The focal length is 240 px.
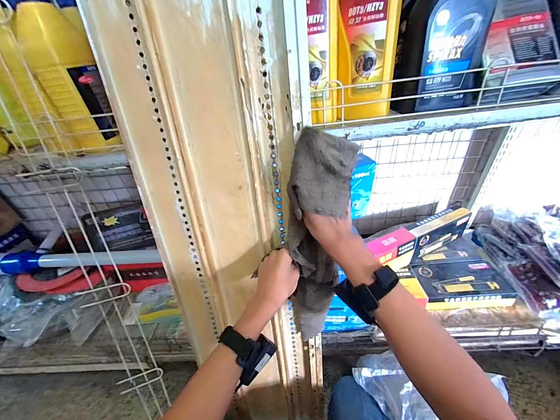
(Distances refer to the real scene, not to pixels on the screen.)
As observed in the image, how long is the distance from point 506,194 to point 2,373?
225.8 centimetres

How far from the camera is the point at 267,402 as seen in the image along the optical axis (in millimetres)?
724

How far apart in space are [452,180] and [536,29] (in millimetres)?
614

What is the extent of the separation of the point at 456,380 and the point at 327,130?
368 millimetres

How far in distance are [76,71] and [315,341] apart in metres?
0.705

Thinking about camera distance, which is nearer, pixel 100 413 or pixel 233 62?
pixel 233 62

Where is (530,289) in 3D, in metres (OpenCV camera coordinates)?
(0.833, 0.265, 0.783)

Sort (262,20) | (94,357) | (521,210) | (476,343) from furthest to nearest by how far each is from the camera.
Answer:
1. (521,210)
2. (94,357)
3. (476,343)
4. (262,20)

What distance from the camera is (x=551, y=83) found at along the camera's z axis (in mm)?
382

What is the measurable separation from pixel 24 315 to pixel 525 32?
148.4 cm

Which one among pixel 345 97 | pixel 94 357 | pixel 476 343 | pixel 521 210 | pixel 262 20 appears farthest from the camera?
pixel 521 210

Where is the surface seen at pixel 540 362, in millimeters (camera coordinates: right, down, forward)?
(888, 522, 805)

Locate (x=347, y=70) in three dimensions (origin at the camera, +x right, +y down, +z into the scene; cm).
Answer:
(11.3, -23.2, 39.3)

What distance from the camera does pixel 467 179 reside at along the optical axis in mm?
919

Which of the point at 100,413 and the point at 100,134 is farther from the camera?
the point at 100,413

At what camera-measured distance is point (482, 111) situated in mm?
387

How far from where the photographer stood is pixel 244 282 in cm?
51.7

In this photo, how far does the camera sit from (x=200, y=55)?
368 mm

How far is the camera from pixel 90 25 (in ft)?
1.170

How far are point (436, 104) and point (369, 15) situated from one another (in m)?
0.178

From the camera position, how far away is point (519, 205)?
0.996 m

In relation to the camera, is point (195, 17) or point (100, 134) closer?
point (195, 17)

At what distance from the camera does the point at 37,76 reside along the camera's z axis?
378 mm
